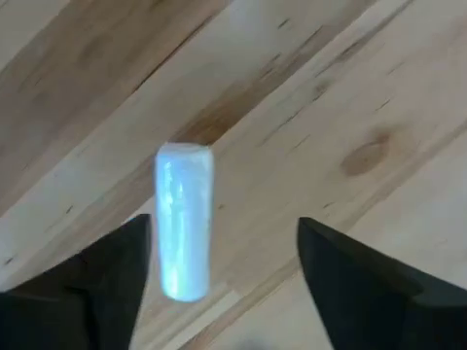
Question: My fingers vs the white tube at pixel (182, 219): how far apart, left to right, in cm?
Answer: left by 1.8 centimeters

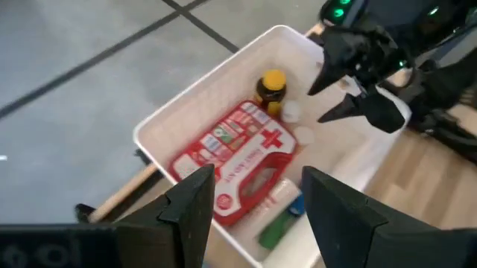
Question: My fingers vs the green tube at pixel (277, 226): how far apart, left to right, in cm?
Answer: right by 6.2 centimeters

